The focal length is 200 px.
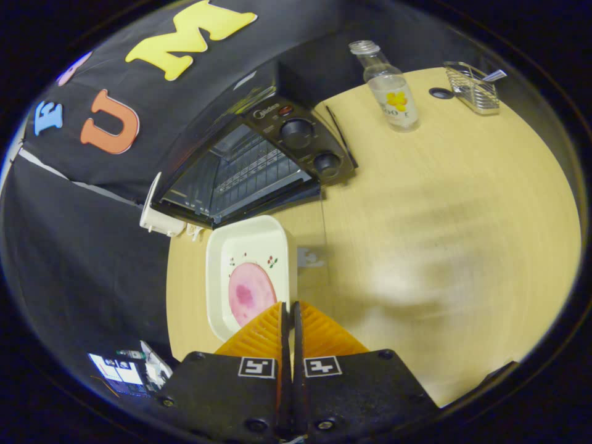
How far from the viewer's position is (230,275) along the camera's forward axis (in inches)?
8.25

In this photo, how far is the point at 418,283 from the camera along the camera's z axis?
19.9cm

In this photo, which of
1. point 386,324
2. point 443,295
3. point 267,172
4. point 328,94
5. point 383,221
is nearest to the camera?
point 443,295

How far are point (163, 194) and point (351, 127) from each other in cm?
39.7

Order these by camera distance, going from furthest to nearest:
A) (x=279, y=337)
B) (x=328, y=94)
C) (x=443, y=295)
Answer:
(x=328, y=94) → (x=443, y=295) → (x=279, y=337)

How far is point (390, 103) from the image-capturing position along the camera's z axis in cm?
22.3

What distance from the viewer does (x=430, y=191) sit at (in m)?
0.228

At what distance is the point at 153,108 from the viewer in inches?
16.80

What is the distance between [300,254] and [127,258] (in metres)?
1.022

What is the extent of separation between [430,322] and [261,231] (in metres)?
0.237

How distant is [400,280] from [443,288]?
0.201 ft

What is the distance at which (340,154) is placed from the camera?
0.805 ft

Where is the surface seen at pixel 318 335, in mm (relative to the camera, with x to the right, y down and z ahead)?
(13, 72, 93)

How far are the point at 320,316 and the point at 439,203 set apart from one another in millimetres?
226

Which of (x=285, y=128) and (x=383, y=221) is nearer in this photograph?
(x=285, y=128)

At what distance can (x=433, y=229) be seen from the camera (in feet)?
0.692

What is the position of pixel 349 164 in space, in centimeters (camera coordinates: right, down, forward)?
(7.7, -9.3, 26.5)

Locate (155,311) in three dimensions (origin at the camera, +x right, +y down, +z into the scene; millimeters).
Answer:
(-857, 623, 864)

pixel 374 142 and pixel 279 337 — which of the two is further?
pixel 374 142

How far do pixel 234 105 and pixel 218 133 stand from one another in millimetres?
50

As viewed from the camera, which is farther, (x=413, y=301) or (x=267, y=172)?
(x=267, y=172)

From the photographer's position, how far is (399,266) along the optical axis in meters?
0.223

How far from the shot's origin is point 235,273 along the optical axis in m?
0.201
